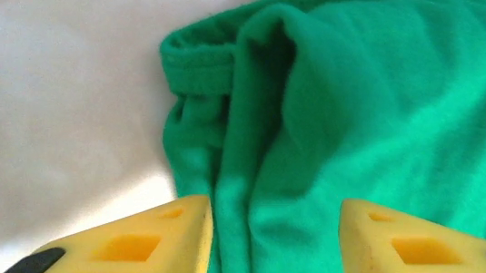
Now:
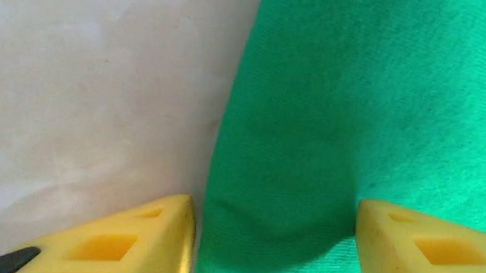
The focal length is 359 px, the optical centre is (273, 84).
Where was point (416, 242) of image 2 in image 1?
on the gripper
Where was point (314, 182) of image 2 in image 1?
out of view
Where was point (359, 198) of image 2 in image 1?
moved
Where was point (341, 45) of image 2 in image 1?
out of view
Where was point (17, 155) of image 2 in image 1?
out of view
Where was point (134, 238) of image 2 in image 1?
on the gripper
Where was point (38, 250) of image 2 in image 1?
on the gripper
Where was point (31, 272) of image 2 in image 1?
on the gripper
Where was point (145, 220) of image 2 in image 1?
on the gripper
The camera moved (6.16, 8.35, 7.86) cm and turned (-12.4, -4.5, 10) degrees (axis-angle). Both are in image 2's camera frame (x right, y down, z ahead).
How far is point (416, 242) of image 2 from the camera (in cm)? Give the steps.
Match in image 1: it moves with the camera, so can't triangulate
Estimated depth ~ 7.0 cm
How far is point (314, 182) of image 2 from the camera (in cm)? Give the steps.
Match in image 1: out of view, so can't triangulate
Estimated depth ~ 9.0 cm
